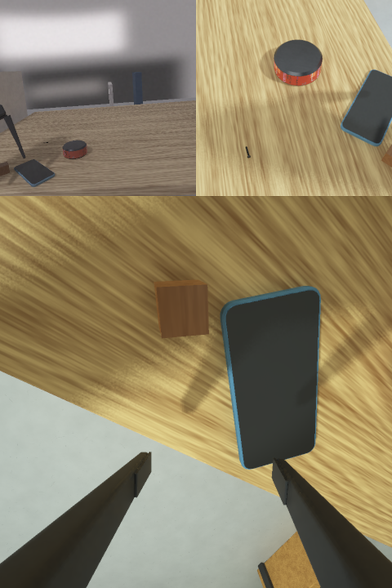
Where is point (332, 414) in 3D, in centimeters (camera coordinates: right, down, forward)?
(11.9, 2.0, 23.8)

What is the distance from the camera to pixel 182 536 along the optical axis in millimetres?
1356

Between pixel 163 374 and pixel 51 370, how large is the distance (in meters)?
0.07

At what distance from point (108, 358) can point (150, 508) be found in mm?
1187

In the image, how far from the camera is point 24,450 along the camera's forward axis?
1005mm

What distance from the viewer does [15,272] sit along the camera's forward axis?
0.508ft

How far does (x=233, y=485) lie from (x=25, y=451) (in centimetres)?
82.6

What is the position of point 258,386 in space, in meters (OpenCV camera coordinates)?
(0.046, -0.004, 0.203)

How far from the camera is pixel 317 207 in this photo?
16.4cm

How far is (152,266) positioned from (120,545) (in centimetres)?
140.9

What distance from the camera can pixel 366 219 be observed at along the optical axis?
17.2 centimetres

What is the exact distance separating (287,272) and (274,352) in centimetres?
5.2

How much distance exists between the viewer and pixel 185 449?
0.745ft

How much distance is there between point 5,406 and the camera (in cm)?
92.4

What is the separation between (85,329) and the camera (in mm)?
174

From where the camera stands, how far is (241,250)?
16.8cm

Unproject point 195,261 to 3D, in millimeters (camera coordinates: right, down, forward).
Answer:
(0, -77, 167)
